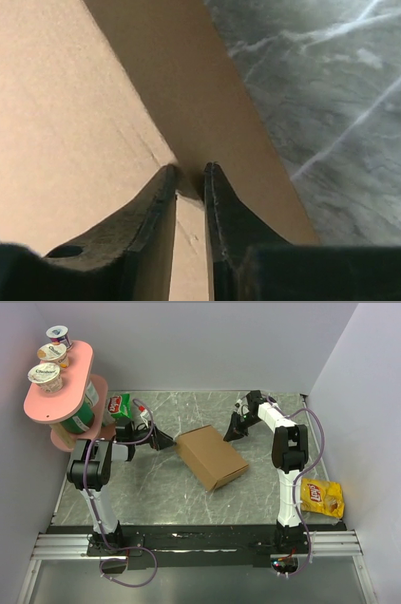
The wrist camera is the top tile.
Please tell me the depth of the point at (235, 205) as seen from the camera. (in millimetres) 103
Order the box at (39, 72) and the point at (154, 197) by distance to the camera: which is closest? point at (154, 197)
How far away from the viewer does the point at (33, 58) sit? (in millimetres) 148
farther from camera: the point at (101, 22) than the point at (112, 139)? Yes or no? No.
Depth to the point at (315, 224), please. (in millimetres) 213
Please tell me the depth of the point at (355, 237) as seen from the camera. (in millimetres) 196
